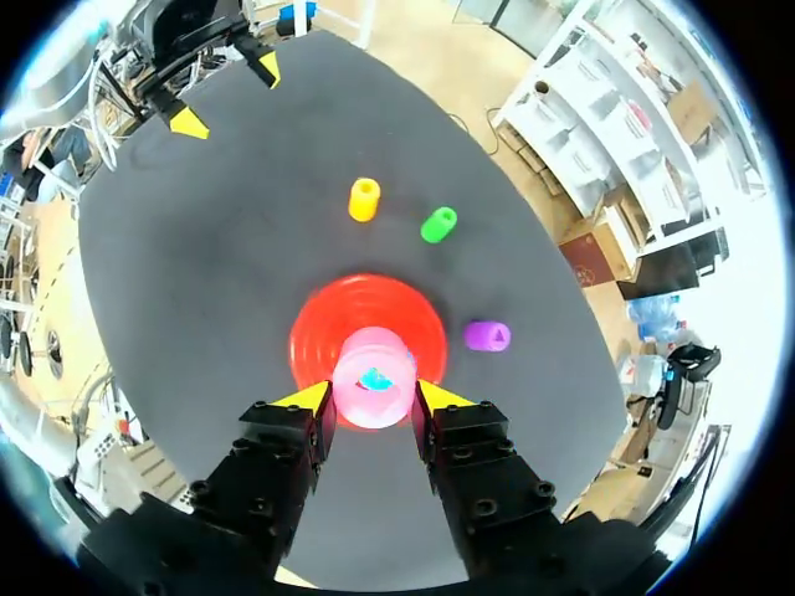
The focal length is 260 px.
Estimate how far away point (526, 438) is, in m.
0.298
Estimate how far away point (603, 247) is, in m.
0.950
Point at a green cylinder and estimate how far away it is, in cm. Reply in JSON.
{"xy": [437, 226], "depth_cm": 28.2}
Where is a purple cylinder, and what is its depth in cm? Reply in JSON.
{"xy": [487, 335], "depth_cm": 26.6}
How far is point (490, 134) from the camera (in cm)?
129.2
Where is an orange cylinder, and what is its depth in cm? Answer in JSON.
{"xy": [364, 198], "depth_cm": 26.1}
